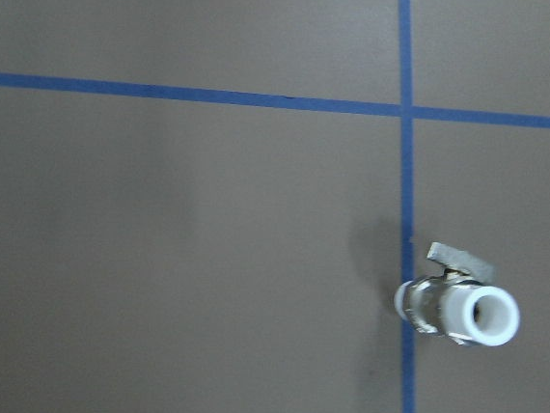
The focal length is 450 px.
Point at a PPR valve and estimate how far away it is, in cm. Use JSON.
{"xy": [458, 306], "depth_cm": 25.8}
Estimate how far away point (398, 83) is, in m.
0.36
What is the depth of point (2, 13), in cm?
33.9
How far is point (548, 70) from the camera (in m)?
0.37
